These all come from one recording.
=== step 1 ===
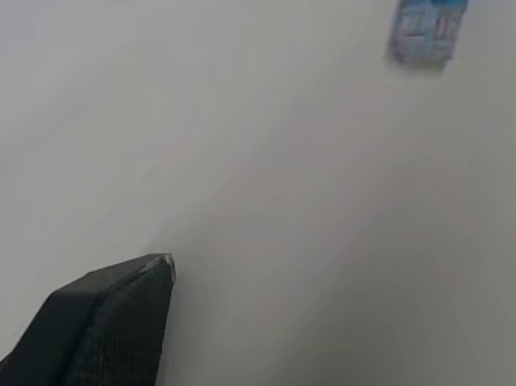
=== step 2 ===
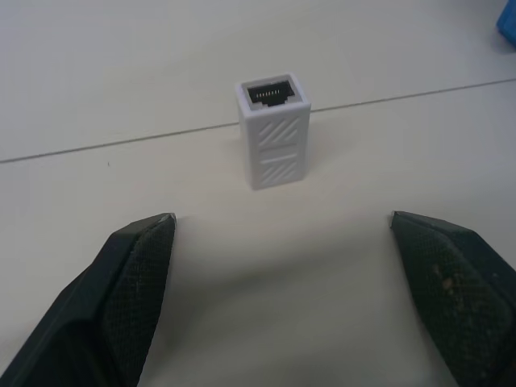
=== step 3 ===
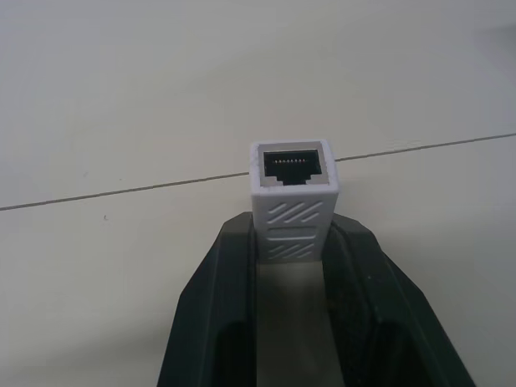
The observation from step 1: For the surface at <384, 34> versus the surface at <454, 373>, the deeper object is the surface at <384, 34>.
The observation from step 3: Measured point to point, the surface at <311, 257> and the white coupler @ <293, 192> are 29 millimeters apart.
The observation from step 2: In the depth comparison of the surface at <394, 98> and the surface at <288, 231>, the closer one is the surface at <288, 231>.
